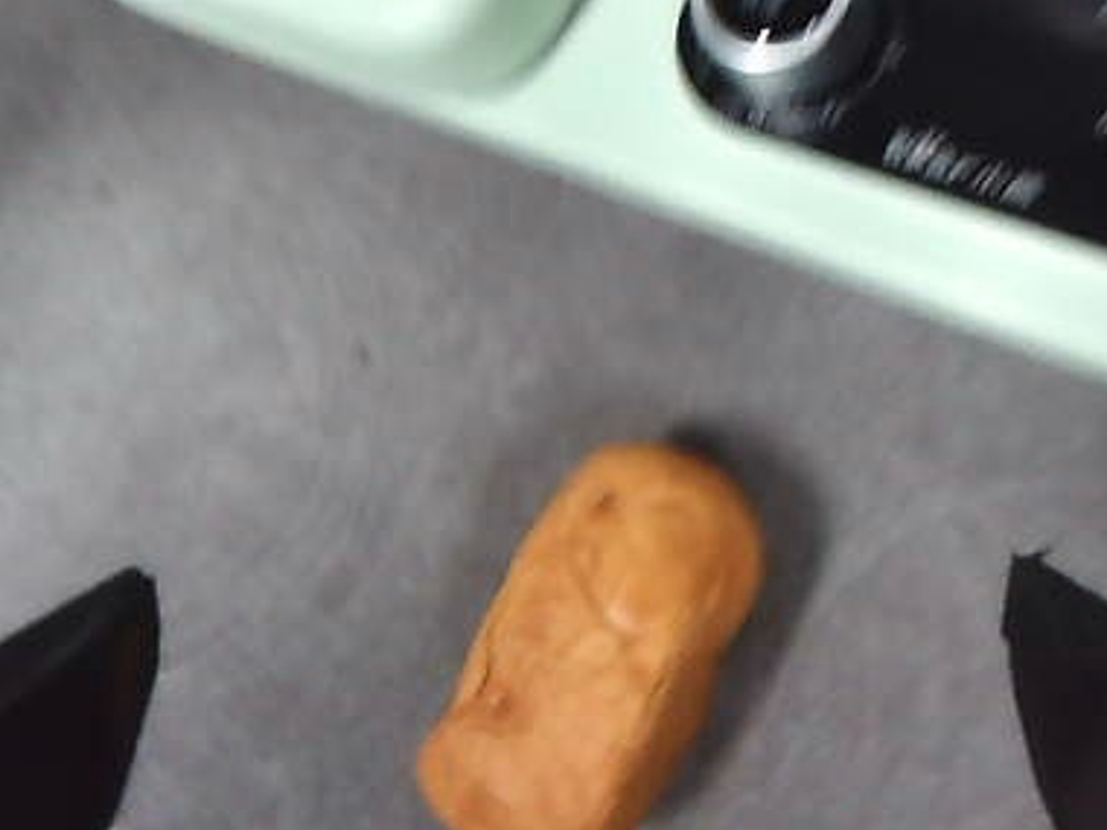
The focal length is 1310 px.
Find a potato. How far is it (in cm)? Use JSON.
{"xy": [598, 650], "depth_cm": 26.4}
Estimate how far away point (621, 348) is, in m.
0.33
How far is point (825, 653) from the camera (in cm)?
29.3
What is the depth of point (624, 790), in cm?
25.9
